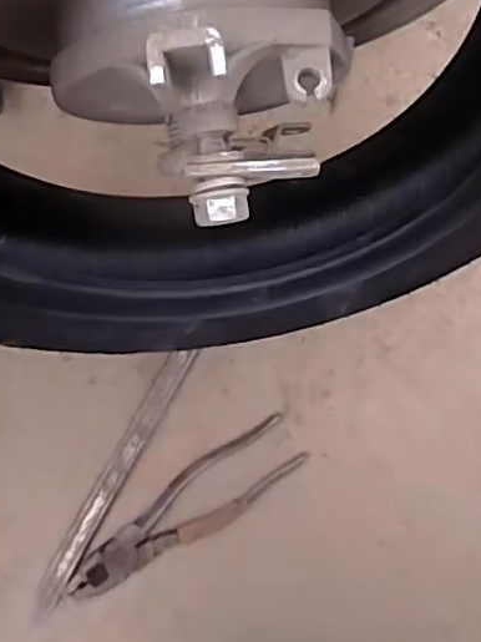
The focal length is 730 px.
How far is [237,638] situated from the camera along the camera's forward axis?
1.862 ft

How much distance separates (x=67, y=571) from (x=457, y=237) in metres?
0.383

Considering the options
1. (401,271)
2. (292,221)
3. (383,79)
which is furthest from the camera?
(383,79)

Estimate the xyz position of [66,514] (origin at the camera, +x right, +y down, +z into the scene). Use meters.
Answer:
(-0.128, 0.139, 0.582)

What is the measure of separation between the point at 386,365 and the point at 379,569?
14.4cm

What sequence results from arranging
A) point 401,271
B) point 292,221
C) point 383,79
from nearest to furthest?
point 401,271
point 292,221
point 383,79

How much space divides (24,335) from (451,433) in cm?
32.0

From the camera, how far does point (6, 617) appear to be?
588mm

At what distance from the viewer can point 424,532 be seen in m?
0.548

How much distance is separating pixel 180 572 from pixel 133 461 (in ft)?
0.275

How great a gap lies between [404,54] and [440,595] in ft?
1.294

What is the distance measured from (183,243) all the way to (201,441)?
17.4 centimetres

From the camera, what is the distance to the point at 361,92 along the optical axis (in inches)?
21.02

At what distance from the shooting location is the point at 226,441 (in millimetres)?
565

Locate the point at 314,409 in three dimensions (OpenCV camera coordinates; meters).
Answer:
(0.055, 0.063, 0.551)

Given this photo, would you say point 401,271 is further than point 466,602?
No

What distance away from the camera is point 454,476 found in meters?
0.542

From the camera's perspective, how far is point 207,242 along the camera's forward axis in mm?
457

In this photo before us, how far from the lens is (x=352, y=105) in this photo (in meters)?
0.537

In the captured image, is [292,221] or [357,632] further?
[357,632]

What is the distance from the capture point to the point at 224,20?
0.255 metres

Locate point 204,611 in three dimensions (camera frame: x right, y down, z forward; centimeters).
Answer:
(-2.4, 20.3, 56.6)

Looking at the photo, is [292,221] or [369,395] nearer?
[292,221]
